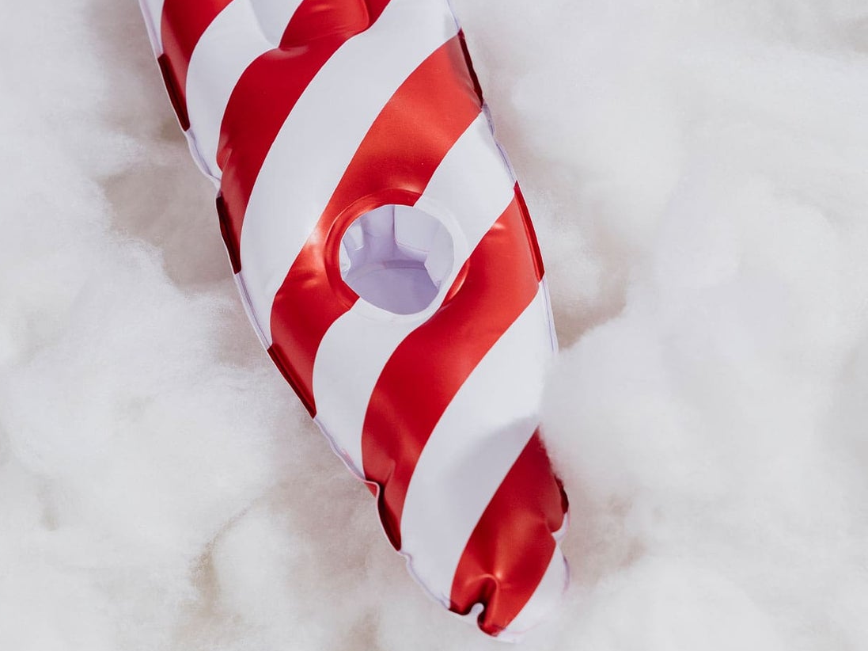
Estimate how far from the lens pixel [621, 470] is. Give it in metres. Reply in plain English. The z-distance from the camera to pixel [621, 470] is 1.39 m.
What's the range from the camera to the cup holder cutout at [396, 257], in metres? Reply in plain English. The depth of the cup holder cutout at [396, 257] is 1.50 m.
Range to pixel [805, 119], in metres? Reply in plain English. Pixel [805, 119] appears at a camera distance of 1.50 m.
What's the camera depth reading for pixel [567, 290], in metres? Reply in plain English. Pixel [567, 290] has a depth from the camera of 1.51 m.
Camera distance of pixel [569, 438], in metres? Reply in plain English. From where the picture was taken, pixel [569, 438] is about 1.39 m away.
